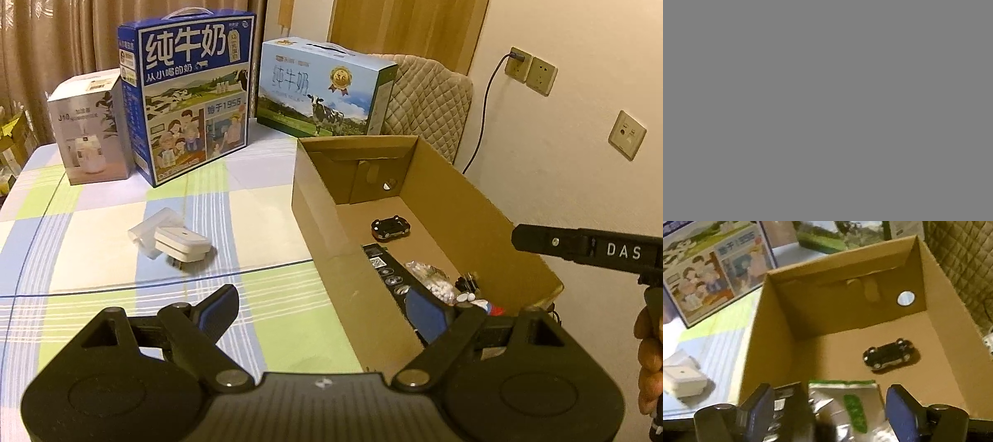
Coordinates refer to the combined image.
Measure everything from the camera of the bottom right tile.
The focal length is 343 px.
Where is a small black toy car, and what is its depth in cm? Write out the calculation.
Pixel: (891, 353)
Endpoints: (864, 364), (915, 347)
Apparent size = sqrt((915 - 864)^2 + (364 - 347)^2) = 54 px
Physical size ≈ 6.8 cm
Distance = focal length * physical size / apparent size = 343 * 6.8 / 54 = 43.2 cm
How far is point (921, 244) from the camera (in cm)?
41.2
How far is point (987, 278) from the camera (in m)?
0.78
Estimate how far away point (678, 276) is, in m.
0.57
